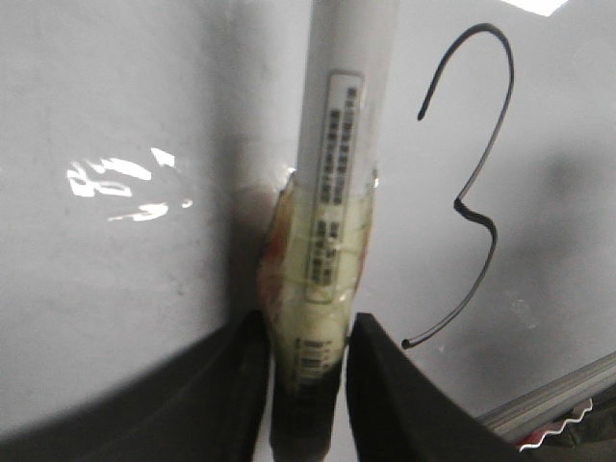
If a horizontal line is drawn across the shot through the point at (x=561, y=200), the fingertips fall below it.
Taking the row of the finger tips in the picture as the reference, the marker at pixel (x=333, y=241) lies above it.
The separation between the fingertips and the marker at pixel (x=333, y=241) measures 0.05 m.
